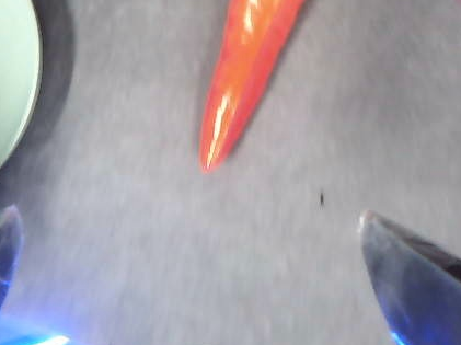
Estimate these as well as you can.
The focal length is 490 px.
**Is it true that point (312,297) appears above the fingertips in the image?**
no

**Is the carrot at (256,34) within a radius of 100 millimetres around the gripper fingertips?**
no

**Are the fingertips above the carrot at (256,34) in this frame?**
no

